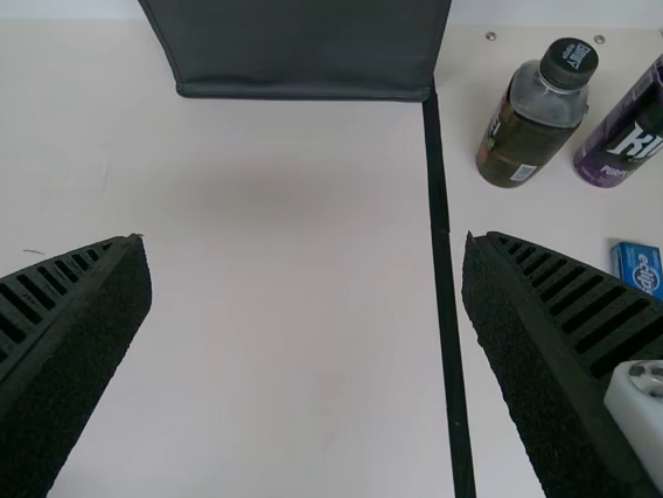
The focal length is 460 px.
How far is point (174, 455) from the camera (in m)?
0.39
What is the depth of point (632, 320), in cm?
7.6
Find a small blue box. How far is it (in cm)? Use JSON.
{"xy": [635, 263], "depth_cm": 43.9}
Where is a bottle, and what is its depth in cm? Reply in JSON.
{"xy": [542, 109], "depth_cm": 38.3}
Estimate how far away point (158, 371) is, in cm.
41.5
